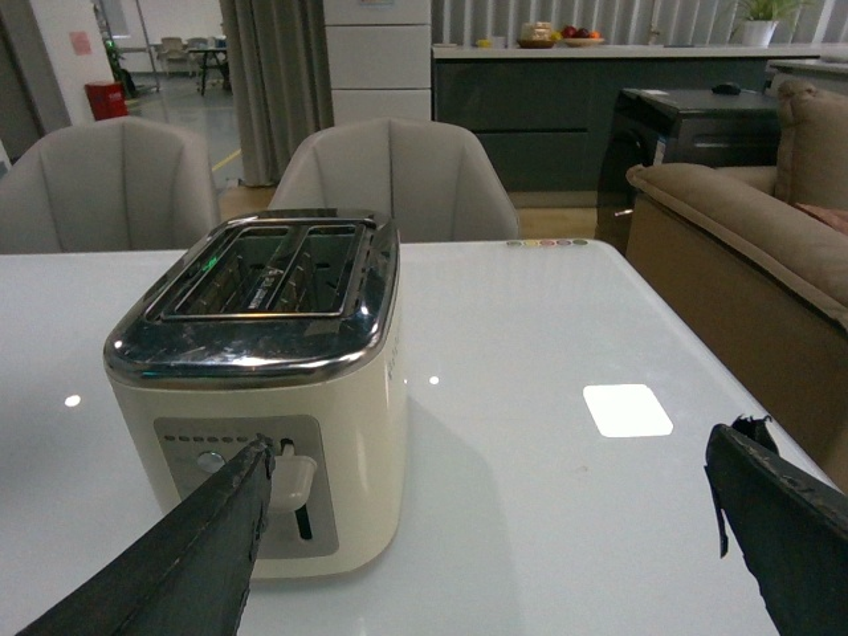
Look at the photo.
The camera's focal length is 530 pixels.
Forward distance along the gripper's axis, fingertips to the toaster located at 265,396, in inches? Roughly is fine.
Looks like 5 inches.

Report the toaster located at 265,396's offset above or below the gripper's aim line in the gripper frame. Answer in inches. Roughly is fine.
You'd move 3 inches down.

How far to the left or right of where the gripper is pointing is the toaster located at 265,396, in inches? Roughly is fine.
Estimate: 3 inches left.

